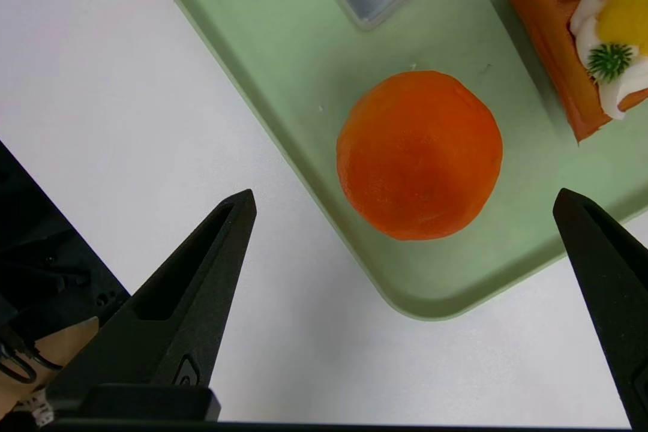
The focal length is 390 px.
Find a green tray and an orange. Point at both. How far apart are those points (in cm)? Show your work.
Green tray: pixel (301, 60), depth ≈ 20.6 cm
Orange: pixel (418, 140), depth ≈ 14.2 cm
Offset in the image plane ≈ 7.7 cm
Depth offset = 20.6 - 14.2 = 6.4 cm
Distance = √(offset in the image plane² + depth offset²) = √(7.7² + 6.4²) = 10.0 cm
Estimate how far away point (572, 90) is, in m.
0.178
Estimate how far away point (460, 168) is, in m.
0.143
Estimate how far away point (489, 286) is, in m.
0.226
